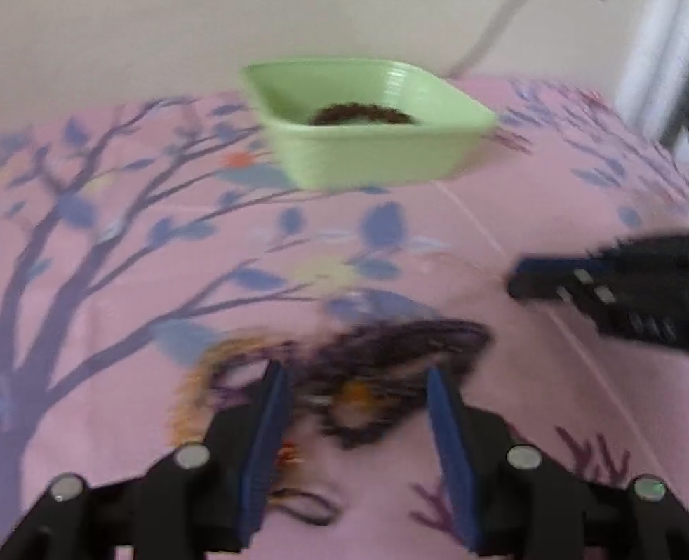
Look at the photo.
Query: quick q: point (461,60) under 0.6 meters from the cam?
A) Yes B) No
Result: A) Yes
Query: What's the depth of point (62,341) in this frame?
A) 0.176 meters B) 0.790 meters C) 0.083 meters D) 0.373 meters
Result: A) 0.176 meters
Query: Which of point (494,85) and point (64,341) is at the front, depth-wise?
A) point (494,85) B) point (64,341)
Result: B) point (64,341)
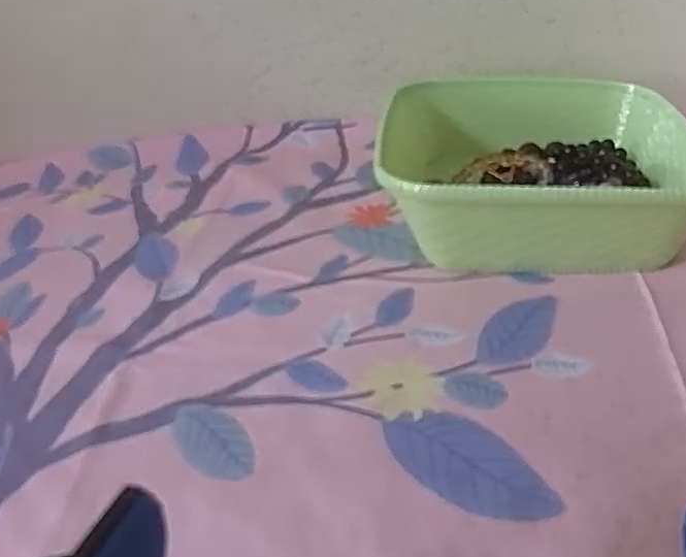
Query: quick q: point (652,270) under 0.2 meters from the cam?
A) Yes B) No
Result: B) No
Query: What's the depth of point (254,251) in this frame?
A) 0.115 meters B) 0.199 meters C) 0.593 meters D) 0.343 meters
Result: D) 0.343 meters
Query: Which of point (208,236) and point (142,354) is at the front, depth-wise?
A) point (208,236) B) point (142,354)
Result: B) point (142,354)
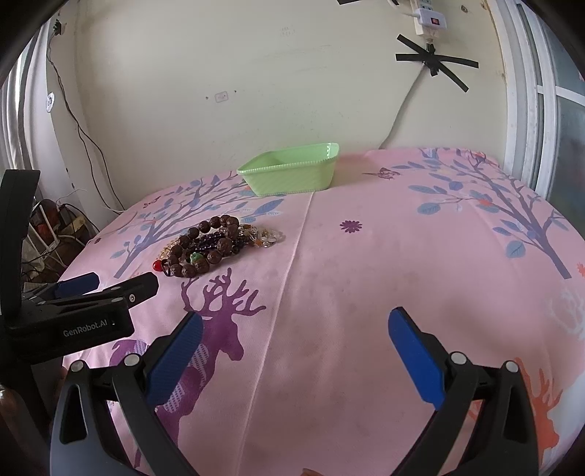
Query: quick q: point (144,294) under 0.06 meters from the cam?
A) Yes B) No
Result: B) No
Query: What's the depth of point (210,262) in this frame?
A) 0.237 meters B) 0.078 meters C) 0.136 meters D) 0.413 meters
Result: A) 0.237 meters
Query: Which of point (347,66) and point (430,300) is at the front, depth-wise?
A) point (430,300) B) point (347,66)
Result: A) point (430,300)
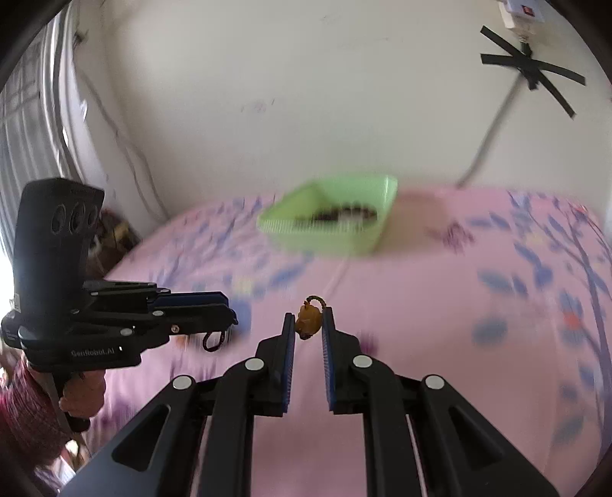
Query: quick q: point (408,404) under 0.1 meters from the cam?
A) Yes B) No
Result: A) Yes
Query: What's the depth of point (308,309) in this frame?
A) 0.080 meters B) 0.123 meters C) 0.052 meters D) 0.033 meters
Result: B) 0.123 meters
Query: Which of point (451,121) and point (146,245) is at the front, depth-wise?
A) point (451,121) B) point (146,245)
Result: A) point (451,121)
